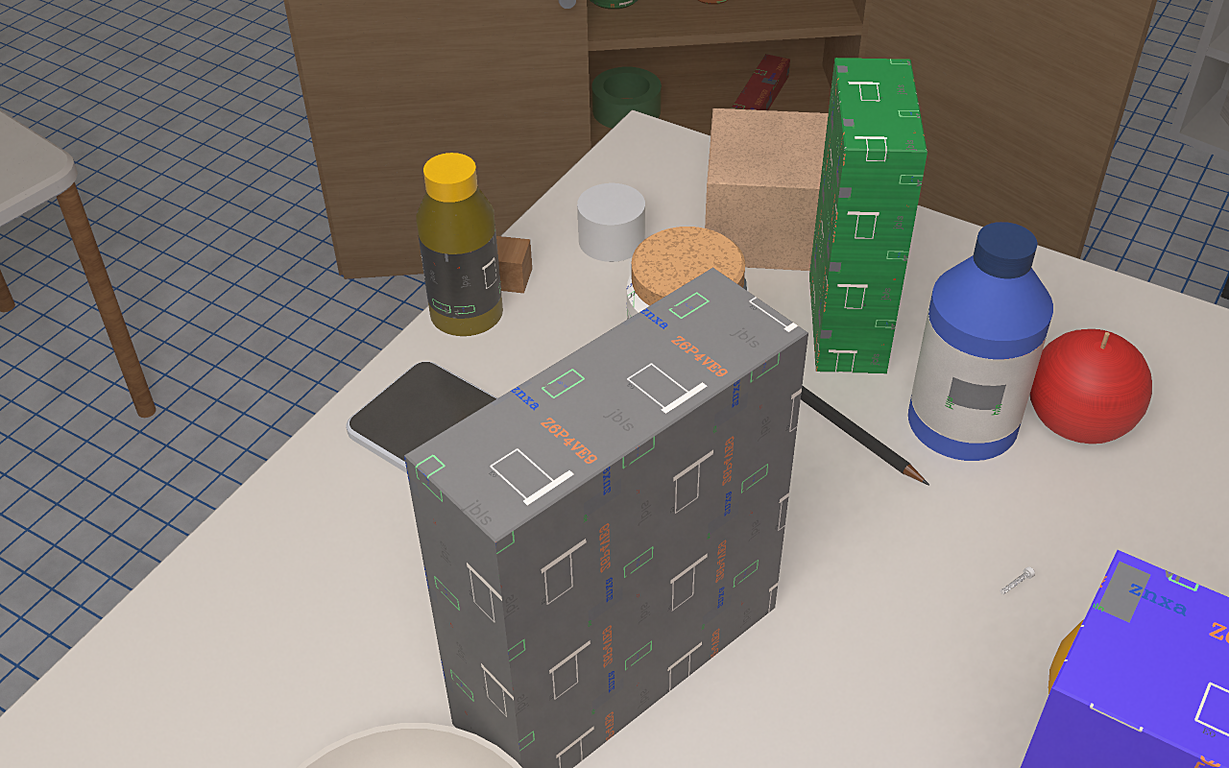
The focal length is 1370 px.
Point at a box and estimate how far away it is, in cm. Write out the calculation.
Pixel: (865, 212)
Endpoints: (849, 372), (886, 59)
Size in pixels = √((886 − 849)² + (372 − 59)²) = 315 px
Physical size ≈ 18.3 cm
Distance from the camera = focal length × physical size / size in pixels = 1370 × 18.3 / 315 = 79.6 cm
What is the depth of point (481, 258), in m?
0.814
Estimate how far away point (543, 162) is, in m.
2.177
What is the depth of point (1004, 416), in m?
0.751
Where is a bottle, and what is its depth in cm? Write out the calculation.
Pixel: (458, 248)
Endpoints: (421, 249), (496, 239)
Size in pixels = √((496 − 421)² + (249 − 239)²) = 76 px
Physical size ≈ 4.5 cm
Distance from the camera = focal length × physical size / size in pixels = 1370 × 4.5 / 76 = 81.1 cm
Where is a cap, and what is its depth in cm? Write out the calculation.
Pixel: (611, 222)
Endpoints: (611, 183), (611, 261)
Size in pixels = 261 − 183 = 78 px
Physical size ≈ 5.2 cm
Distance from the camera = focal length × physical size / size in pixels = 1370 × 5.2 / 78 = 91.3 cm
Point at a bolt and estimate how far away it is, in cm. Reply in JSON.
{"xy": [1024, 575], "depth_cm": 71.2}
